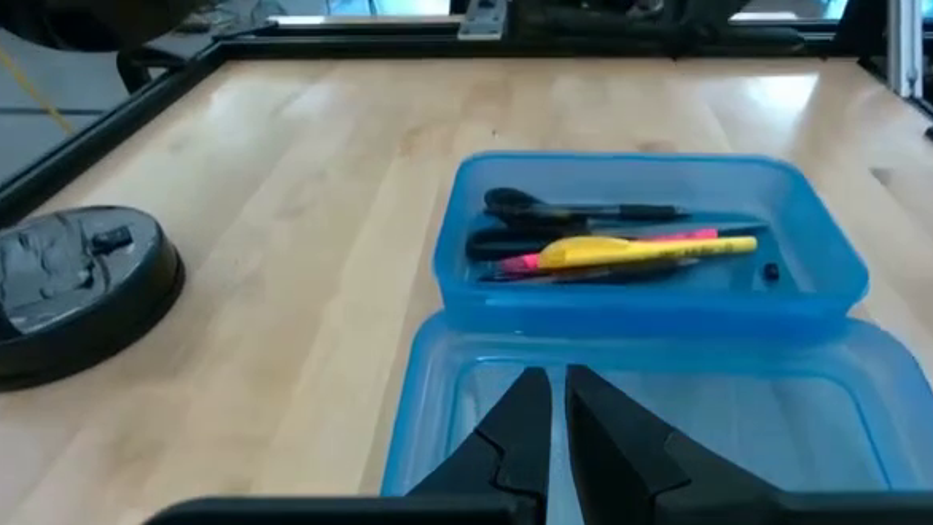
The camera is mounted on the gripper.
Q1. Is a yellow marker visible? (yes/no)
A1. Yes

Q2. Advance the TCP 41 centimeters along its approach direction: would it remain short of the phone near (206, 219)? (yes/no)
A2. No phone in view

